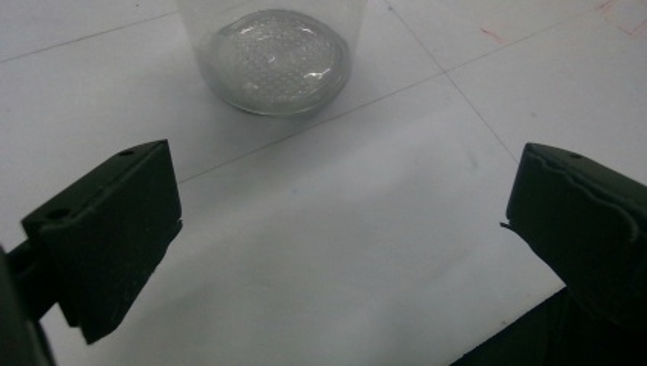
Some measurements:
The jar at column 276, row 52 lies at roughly 6.4 in from the camera.
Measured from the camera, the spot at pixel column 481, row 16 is 7.3 in away.
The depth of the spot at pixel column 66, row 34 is 6.2 in.
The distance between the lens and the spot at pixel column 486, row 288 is 5.0 in.
